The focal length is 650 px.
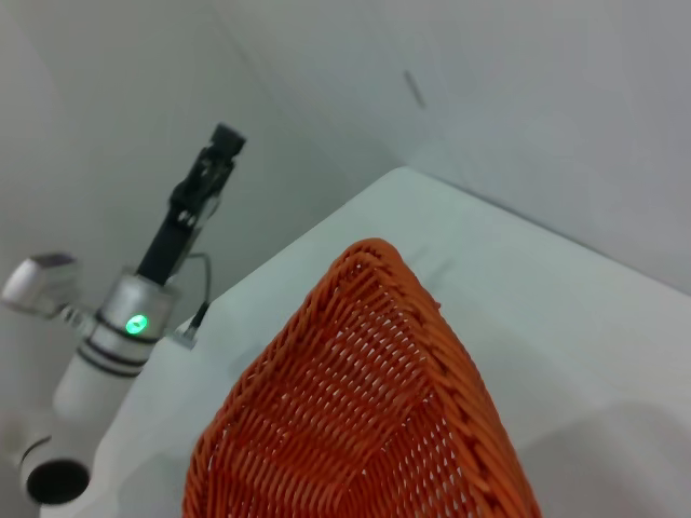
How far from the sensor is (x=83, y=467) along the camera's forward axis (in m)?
0.596

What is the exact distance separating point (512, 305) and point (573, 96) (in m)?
0.212

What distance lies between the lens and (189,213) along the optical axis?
1.750ft

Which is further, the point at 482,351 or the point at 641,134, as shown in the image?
the point at 482,351

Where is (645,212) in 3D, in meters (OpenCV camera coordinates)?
(0.206, -0.034, 0.466)

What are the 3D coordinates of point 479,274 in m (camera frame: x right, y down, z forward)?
(0.125, 0.014, 0.644)

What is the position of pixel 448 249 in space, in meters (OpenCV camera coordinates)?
(0.103, -0.012, 0.703)

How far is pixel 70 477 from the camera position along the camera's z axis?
1.931 ft

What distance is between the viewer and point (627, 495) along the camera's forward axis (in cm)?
41.3

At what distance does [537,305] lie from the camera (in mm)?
574

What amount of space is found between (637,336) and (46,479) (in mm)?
506

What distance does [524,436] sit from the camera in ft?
1.602

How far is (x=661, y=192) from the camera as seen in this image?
43.2cm

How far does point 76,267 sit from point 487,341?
1.259 feet

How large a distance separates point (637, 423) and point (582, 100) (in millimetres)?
219

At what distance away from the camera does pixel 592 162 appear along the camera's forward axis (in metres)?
0.480

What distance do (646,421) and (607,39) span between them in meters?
0.248

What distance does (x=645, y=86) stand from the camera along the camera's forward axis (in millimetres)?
374

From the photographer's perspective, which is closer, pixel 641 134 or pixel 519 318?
pixel 641 134

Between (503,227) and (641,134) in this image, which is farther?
(503,227)

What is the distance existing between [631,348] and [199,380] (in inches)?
19.73
